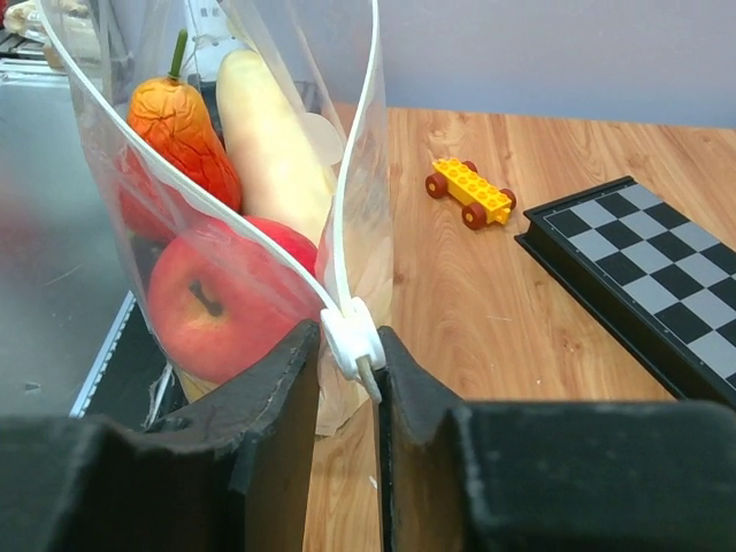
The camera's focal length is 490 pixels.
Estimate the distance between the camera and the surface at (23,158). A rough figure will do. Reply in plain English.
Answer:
The distance from the camera to the surface at (23,158) is 24 inches.
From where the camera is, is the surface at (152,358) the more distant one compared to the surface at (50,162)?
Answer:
no
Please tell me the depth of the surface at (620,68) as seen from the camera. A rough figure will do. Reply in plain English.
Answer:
The camera depth at the surface at (620,68) is 28 inches.
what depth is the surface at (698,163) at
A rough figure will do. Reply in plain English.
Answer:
The photo places the surface at (698,163) at a depth of 26 inches.
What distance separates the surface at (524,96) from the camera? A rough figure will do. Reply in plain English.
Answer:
The surface at (524,96) appears at a camera distance of 30 inches.
